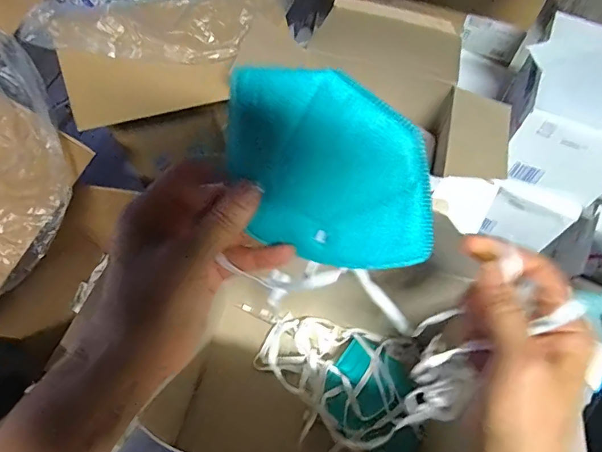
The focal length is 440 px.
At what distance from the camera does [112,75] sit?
0.733 metres

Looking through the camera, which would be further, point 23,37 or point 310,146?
point 23,37

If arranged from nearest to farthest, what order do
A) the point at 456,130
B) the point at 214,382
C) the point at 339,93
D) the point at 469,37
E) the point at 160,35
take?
1. the point at 339,93
2. the point at 214,382
3. the point at 456,130
4. the point at 160,35
5. the point at 469,37

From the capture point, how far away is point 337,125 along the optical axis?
237mm

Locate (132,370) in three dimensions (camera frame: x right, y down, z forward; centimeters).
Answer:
(-8.9, 7.6, 23.4)

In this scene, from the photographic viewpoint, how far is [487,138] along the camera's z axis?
683 millimetres

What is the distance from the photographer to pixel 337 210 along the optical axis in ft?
0.820

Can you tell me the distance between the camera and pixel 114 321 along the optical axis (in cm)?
22.7

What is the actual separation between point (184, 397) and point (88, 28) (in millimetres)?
613

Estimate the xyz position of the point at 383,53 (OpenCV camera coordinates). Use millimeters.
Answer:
(143, -298, 768)

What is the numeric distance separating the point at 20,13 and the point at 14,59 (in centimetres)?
8.9

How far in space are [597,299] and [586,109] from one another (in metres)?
0.337

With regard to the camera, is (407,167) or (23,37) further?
(23,37)

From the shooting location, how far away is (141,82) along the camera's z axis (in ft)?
2.430

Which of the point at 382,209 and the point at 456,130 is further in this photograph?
the point at 456,130

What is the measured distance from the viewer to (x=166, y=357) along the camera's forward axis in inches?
9.64

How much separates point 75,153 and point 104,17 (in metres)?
0.233

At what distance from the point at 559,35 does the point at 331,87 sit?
2.330 ft

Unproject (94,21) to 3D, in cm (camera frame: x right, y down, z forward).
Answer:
(-34.1, -33.8, 73.3)

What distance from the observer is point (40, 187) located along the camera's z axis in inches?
26.24

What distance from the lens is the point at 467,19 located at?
960 mm

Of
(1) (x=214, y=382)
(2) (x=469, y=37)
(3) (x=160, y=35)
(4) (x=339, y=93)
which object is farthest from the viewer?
(2) (x=469, y=37)

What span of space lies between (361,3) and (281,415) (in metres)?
0.757
